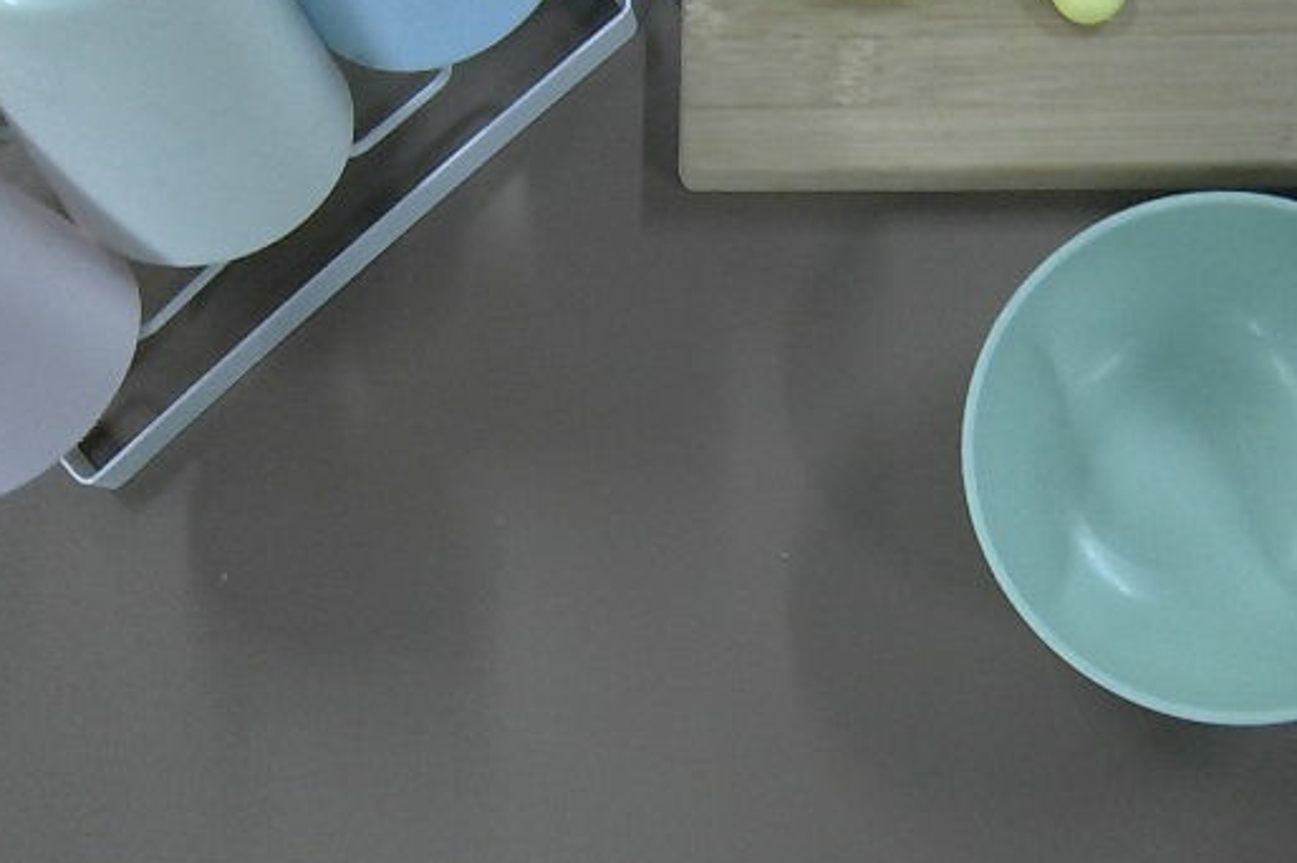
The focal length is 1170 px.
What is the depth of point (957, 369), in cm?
36.3
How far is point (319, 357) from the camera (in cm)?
37.7
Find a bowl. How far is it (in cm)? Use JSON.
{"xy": [1232, 452], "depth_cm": 35.2}
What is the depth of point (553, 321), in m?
0.373
